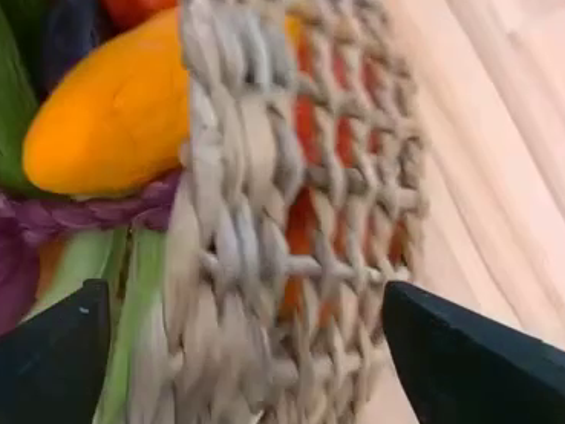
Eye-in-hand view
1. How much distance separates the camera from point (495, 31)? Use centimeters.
about 34.4 cm
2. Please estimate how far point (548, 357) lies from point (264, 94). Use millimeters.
about 70 mm
